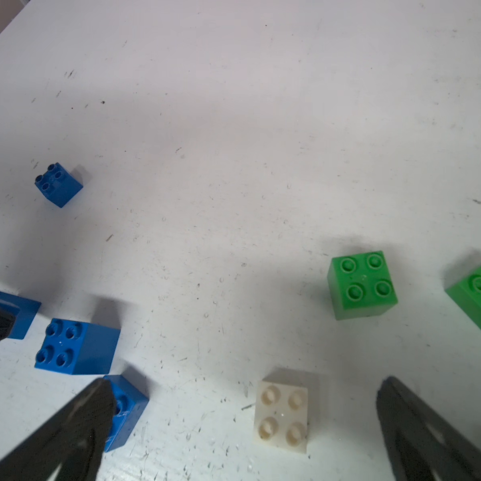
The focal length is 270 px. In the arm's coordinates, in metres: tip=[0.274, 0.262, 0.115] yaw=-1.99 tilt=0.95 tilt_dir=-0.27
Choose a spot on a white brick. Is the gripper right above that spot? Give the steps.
White brick: pixel (281, 410)
Spot straight below the gripper: (274, 388)
Gap right in the picture ≈ 0.004 m
Gap up in the picture ≈ -0.011 m
Picture right, in the arm's axes = (cos(yaw), sin(yaw)) = (cos(-1.99), sin(-1.99)) = (-0.407, -0.913)
Picture up, in the arm's axes = (-sin(yaw), cos(yaw)) = (0.913, -0.407)
Move = gap right · picture right + gap up · picture up = 0.004 · (-0.407, -0.913) + (-0.011) · (0.913, -0.407) = (-0.012, 0.001) m
New position = tip + move = (0.274, 0.262) + (-0.012, 0.001) = (0.262, 0.263) m
Length of the move = √((-0.012)² + 0.001²) = 0.012 m
Lined up (within 0.02 m)? 0.012 < 0.02, so yes
